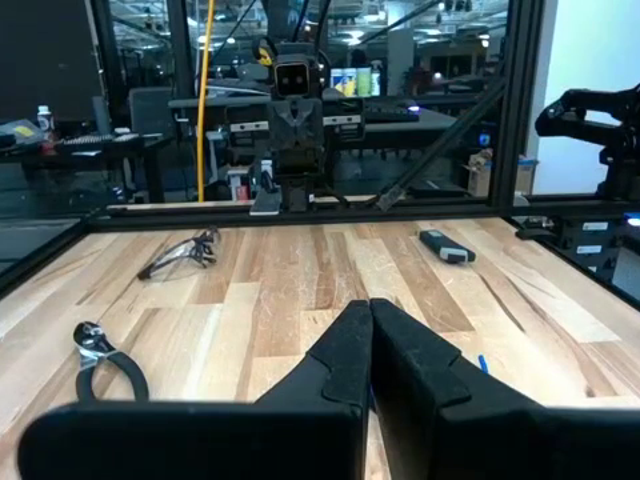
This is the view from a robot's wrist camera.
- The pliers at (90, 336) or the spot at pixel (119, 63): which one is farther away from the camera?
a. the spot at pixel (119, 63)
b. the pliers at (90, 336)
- a
